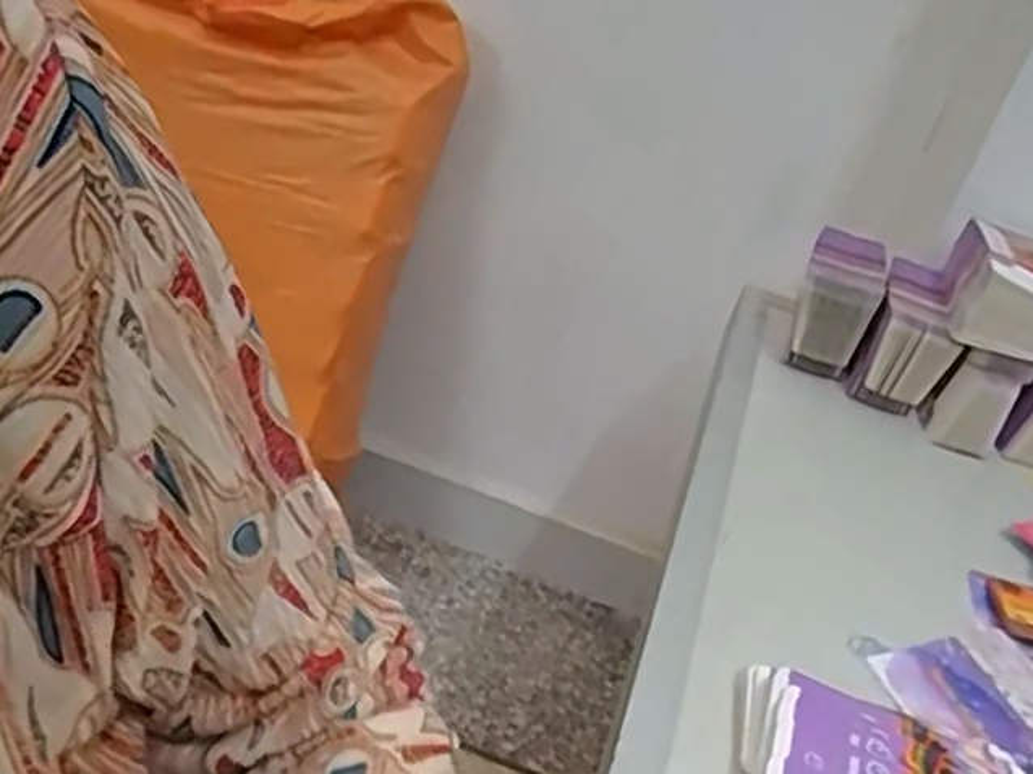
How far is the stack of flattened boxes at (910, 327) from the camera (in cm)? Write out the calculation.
Opposite edges: (938, 271), (884, 411)
True size ≈ 12.0 cm
Size in the image = √((938 − 884)² + (411 − 271)²) = 150 px
Focal length ≈ 1000 px
Depth = focal length × true size ÷ size in the image = 1000 × 12.0 ÷ 150 = 80.0 cm
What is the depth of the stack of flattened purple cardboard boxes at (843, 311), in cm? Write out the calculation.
Opposite edges: (860, 235), (814, 373)
True size ≈ 11.7 cm
Size in the image = √((860 − 814)² + (373 − 235)²) = 145 px
Depth = focal length × true size ÷ size in the image = 1000 × 11.7 ÷ 145 = 80.7 cm
